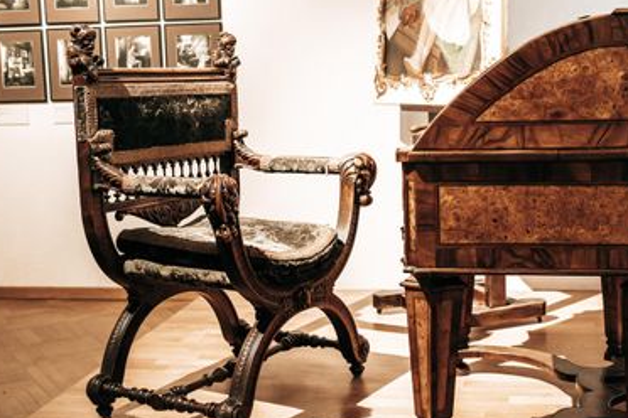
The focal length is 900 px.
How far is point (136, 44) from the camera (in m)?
4.84
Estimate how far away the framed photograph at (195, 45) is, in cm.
478.1
